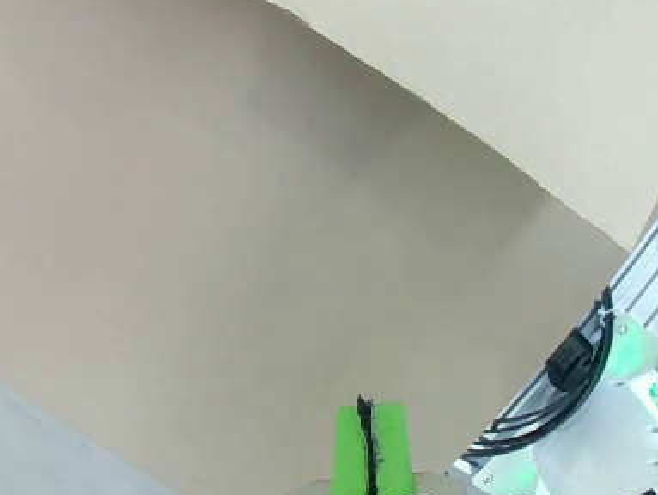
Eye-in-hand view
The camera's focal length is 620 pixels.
(1) What's the spatial distance between the spot at (16, 229) and the spot at (198, 201)? Answer in inches. Tell me briefly.
Solution: It's about 5.6 inches.
(2) What's the spatial distance between the spot at (193, 212) and the spot at (258, 171)? Answer in inches. Tell me briefly.
Solution: It's about 2.1 inches.
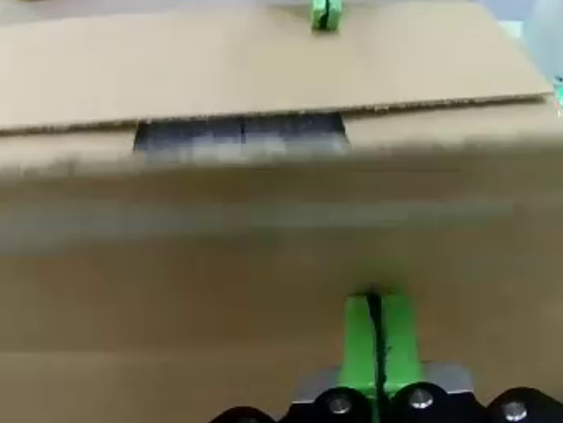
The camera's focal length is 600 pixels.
(3) What's the spatial distance between the spot at (479, 76) and the spot at (106, 123)? Answer in inches. Tell me briefly.
Solution: It's about 7.9 inches.
(4) What's the spatial distance between the spot at (352, 195) and the spot at (220, 109)? Answer in inches. Tell me briefly.
Solution: It's about 7.6 inches.
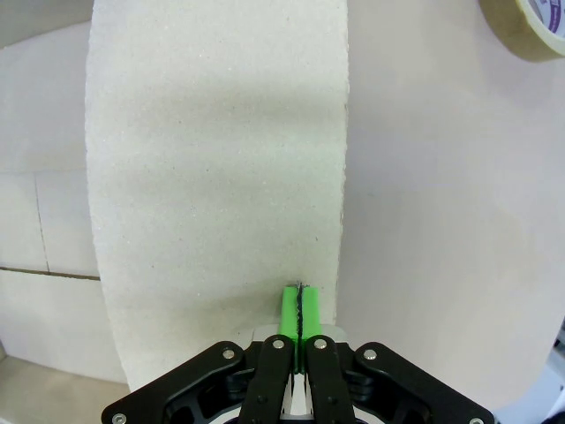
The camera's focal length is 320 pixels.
(5) What's the spatial distance between the spot at (116, 382) and the spot at (509, 199)? Answer in inches. Tell me briefly.
Solution: It's about 17.0 inches.
(6) What's the spatial distance between the spot at (418, 76) and the spot at (479, 166)? Answer in inches. Tell me briefly.
Solution: It's about 3.7 inches.
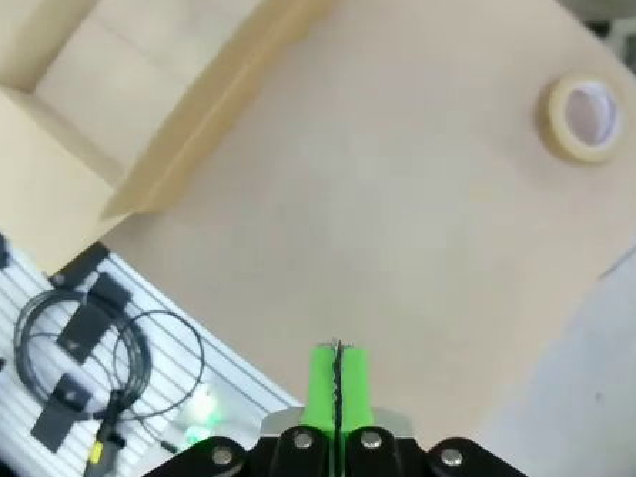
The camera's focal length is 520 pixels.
(7) What's the spatial distance between the spot at (454, 258) and the spot at (633, 309)? Answer in inches. Tell me briefly.
Solution: It's about 53.7 inches.
(8) What's the spatial distance between the spot at (13, 182) and the spot at (303, 17)? Answer in inches. Tell me briefly.
Solution: It's about 13.5 inches.
